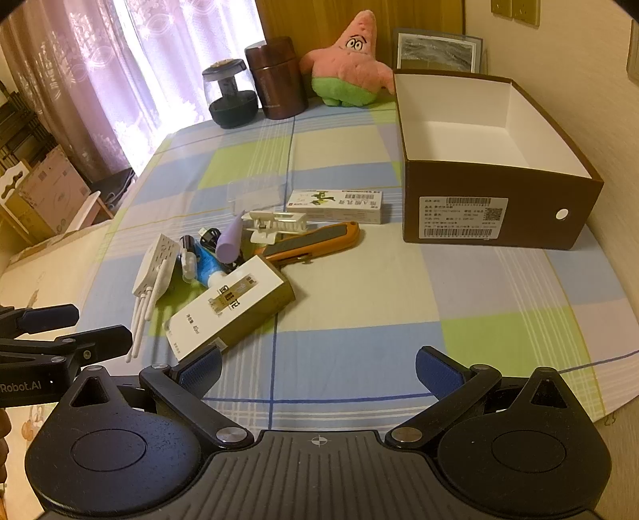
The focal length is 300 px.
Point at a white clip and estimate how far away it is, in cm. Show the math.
Position in the image: (267, 223)
Edges: (249, 227), (306, 229)
Apparent span = sqrt((306 - 249)^2 + (229 - 227)^2) = 57 px
Physical span ≈ 7.6 cm
Depth = focal length * physical span / apparent span = 300 * 7.6 / 57 = 40.0 cm
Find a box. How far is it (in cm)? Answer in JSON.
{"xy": [491, 172], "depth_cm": 24.7}
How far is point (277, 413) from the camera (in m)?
0.26
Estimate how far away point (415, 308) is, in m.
0.30
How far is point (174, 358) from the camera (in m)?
0.31
